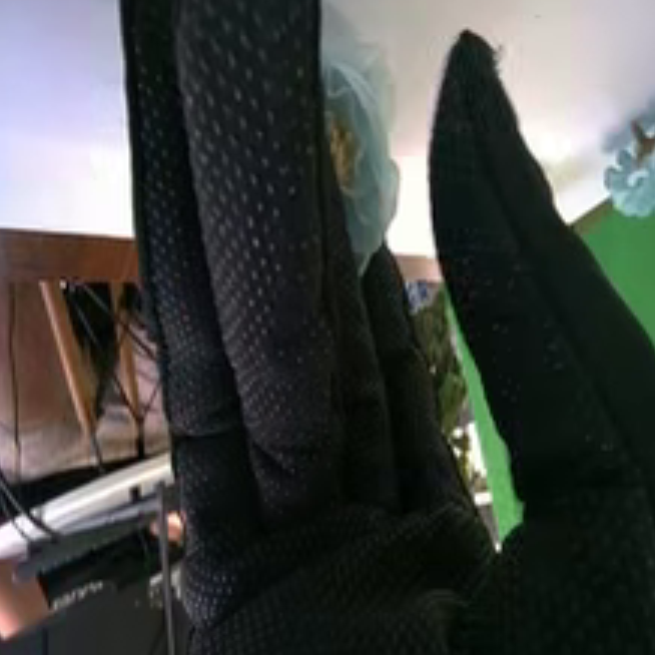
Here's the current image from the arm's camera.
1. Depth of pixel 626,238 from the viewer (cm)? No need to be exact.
It's roughly 96 cm from the lens.
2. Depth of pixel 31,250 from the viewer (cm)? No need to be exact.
It's roughly 13 cm from the lens.
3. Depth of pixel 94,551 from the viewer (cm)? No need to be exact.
It's roughly 74 cm from the lens.
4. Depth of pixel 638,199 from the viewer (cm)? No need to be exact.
It's roughly 20 cm from the lens.
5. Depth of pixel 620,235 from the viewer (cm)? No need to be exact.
It's roughly 97 cm from the lens.
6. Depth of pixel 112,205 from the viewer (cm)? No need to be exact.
It's roughly 13 cm from the lens.
